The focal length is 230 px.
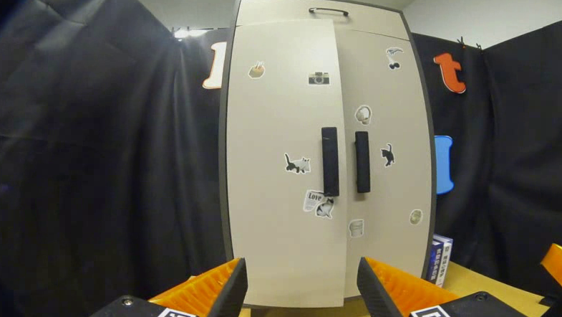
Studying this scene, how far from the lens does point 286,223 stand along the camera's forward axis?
0.415m

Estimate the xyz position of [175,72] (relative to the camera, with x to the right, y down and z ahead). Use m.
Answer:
(-0.508, -0.459, 0.929)

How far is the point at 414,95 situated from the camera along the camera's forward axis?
0.493 meters

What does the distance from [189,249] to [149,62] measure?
0.898 m

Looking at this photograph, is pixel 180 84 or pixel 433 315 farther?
pixel 180 84

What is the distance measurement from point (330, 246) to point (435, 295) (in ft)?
1.115

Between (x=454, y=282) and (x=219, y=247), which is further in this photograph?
(x=219, y=247)

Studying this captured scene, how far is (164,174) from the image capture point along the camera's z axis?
83.7 cm

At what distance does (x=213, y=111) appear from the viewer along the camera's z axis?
0.981 meters

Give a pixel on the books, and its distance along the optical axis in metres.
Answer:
[439, 258], 0.460 metres

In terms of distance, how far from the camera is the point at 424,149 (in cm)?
48.9

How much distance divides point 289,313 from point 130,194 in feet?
2.165

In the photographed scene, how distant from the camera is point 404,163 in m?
0.483

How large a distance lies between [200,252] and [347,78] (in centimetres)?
98.3

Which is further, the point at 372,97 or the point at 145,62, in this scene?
the point at 145,62

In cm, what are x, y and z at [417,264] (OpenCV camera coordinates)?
(35.7, 32.2, 47.0)

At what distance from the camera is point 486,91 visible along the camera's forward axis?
810 mm

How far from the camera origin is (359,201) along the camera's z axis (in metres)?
0.471
